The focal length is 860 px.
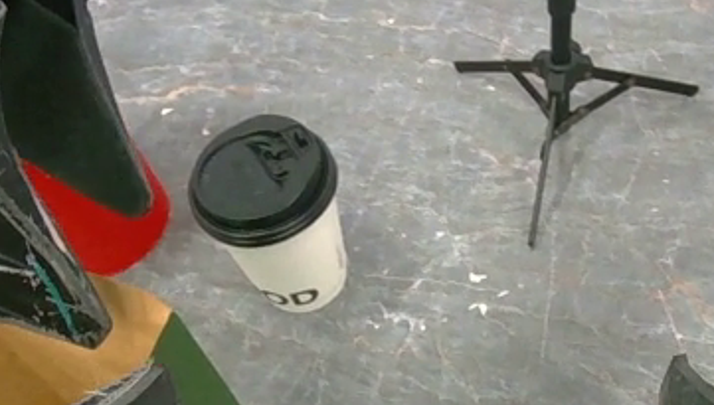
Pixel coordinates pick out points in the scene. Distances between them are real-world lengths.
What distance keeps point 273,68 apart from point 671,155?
1.107 feet

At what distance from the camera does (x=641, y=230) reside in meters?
0.578

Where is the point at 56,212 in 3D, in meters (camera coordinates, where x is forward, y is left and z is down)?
(0.585, 0.197, 0.008)

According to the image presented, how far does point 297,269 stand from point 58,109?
246 mm

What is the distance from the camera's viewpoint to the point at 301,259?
1.735ft

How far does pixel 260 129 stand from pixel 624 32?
0.335 meters

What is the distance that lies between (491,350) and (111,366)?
1.020 feet

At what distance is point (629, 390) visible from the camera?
1.672 ft

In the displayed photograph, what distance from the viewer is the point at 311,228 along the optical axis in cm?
51.0

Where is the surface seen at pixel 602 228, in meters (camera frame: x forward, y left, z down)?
(0.586, -0.172, 0.018)

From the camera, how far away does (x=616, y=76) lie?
62.5 centimetres

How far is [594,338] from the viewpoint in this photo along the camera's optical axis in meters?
0.536

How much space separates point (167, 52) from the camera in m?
0.788

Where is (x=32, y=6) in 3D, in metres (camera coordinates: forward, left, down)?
(0.294, 0.104, -0.063)

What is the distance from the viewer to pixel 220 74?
75.8 cm

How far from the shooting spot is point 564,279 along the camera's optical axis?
56.7cm

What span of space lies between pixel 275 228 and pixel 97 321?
0.743 ft
